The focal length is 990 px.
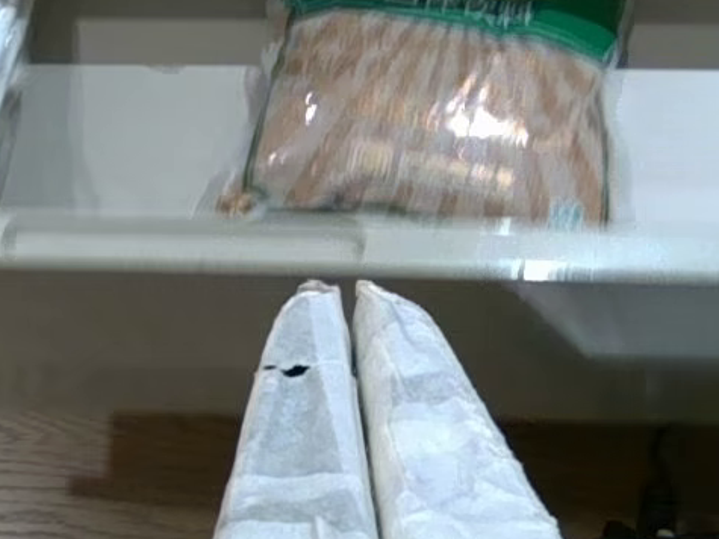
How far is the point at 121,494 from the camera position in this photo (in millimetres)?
877

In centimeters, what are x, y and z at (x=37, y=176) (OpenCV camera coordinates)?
(-18.6, -5.3, 56.2)

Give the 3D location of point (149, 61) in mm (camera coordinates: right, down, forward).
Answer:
(-127, -123, 594)

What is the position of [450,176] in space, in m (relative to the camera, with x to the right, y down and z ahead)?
(0.045, -0.047, 0.527)

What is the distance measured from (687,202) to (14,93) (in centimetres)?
38.7

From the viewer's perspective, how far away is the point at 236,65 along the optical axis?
599mm

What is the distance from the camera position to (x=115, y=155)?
572 millimetres

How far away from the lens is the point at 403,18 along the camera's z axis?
0.55 metres

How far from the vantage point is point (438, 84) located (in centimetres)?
53.6

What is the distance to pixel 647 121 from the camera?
2.005 ft

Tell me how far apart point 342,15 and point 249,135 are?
86 millimetres

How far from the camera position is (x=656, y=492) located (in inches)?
36.36

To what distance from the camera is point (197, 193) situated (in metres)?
0.57

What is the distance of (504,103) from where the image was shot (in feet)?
1.76
